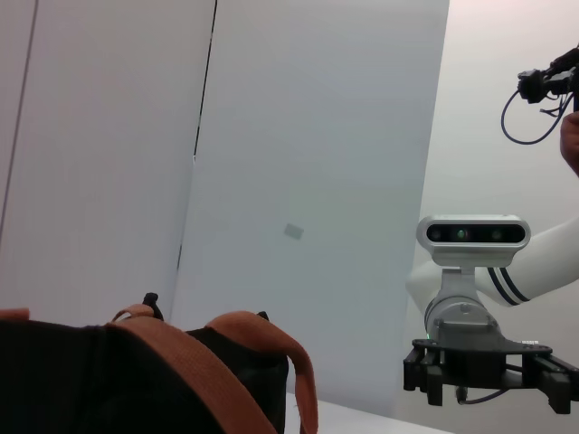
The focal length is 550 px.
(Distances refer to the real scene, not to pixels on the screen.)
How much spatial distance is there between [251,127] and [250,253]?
234 millimetres

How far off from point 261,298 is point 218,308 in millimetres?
83

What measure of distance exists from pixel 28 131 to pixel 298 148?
490 millimetres

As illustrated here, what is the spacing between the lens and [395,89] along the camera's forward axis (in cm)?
96.8

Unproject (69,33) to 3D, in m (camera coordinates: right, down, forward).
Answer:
(-0.259, -0.226, 0.673)

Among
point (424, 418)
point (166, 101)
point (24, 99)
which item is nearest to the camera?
point (24, 99)

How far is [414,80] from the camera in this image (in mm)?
963

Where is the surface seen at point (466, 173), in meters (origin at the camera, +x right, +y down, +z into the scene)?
(0.580, -0.148, 1.759)

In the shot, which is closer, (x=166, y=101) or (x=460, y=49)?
(x=166, y=101)

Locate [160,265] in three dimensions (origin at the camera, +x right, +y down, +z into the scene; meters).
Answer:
(-0.218, 0.081, 0.978)

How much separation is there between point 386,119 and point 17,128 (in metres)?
0.598

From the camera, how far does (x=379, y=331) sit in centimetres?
94.7

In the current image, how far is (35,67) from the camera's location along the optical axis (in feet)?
2.053

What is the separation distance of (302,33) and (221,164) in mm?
282

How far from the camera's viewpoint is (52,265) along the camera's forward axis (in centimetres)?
69.4

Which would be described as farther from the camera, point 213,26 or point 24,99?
point 213,26

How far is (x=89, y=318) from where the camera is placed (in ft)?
2.581

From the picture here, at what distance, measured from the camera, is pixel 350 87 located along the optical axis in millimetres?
986

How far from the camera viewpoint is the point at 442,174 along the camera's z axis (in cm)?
178.0

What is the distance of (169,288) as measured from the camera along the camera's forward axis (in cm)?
102.0

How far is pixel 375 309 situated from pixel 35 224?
22.03 inches

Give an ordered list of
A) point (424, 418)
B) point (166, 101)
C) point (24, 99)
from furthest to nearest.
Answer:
point (424, 418) > point (166, 101) > point (24, 99)

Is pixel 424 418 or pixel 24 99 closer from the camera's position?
pixel 24 99
